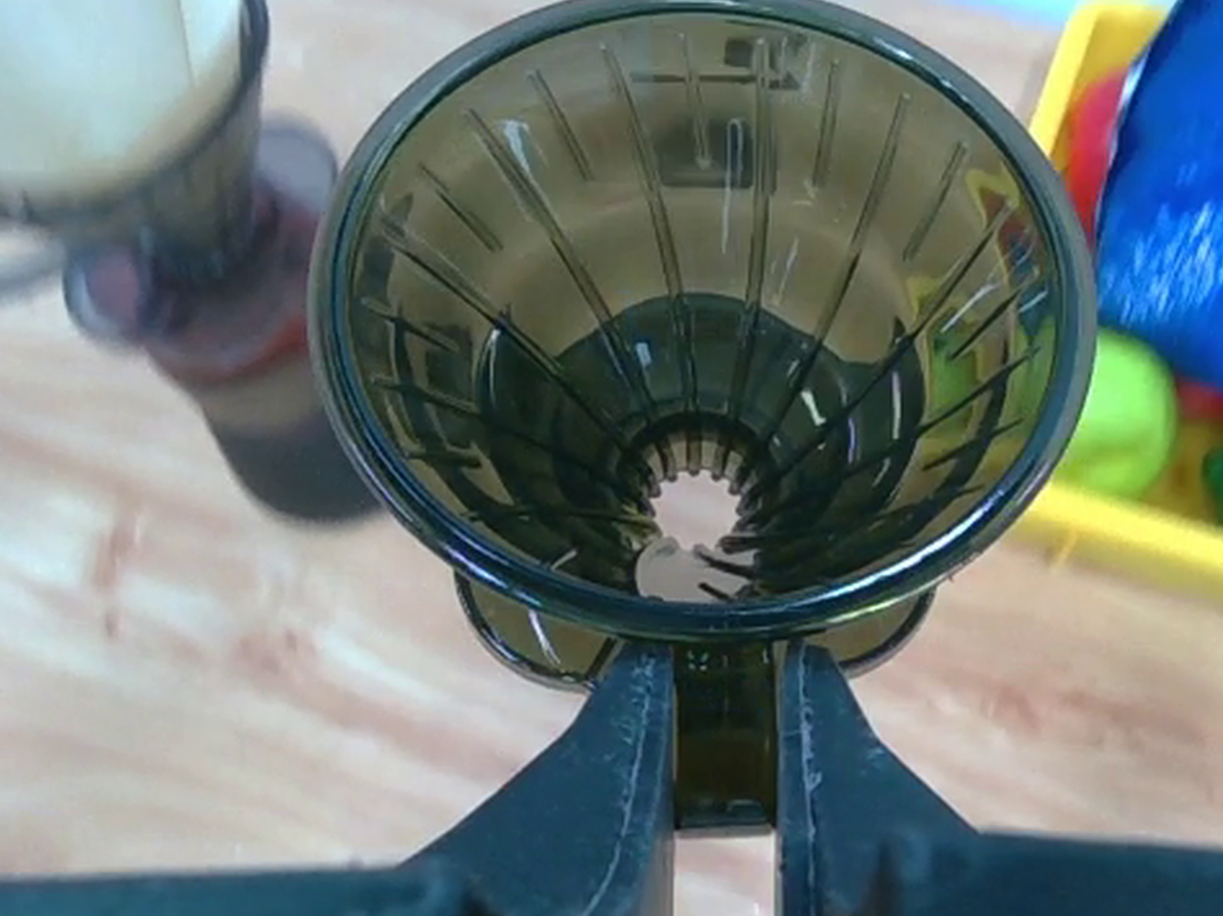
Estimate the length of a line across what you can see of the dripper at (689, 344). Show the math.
True size ≈ 10.1 cm
Edges: (392, 103), (963, 566)
Size in pixels = √((963 − 392)² + (566 − 103)²) = 735 px
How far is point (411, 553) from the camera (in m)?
0.457
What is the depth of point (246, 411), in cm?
38.7
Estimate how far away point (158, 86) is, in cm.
26.1
